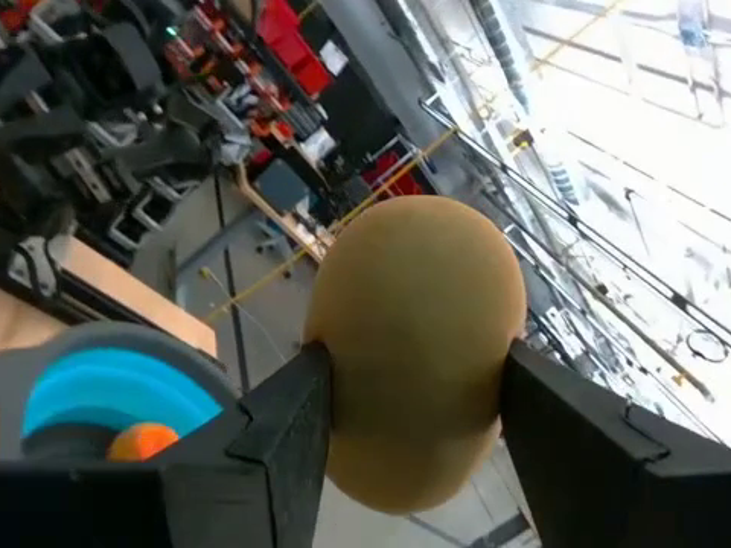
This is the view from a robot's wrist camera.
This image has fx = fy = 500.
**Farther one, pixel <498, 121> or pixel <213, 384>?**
pixel <498, 121>

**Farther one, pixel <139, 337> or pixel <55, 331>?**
pixel <55, 331>

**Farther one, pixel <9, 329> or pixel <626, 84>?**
pixel <626, 84>

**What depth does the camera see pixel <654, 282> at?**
4688 millimetres

